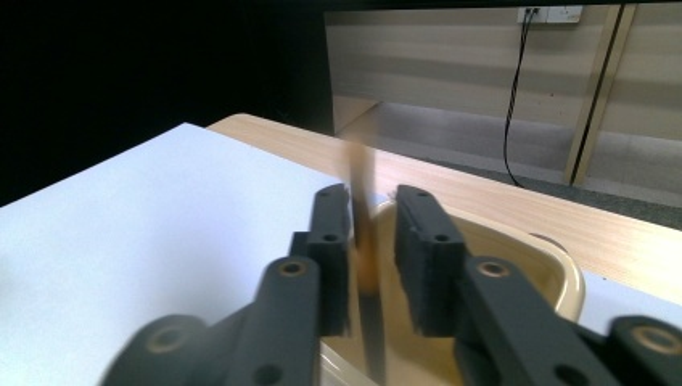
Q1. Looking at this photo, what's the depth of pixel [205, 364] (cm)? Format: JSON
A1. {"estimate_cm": 5.5}

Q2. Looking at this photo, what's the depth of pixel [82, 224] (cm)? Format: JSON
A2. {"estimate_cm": 38.1}

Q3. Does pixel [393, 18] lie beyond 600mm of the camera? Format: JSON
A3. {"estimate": true}

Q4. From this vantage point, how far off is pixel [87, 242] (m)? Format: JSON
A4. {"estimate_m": 0.352}

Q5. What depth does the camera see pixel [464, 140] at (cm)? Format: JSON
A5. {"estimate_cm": 148.5}

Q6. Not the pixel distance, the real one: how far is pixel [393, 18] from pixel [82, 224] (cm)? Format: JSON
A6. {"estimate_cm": 131.7}

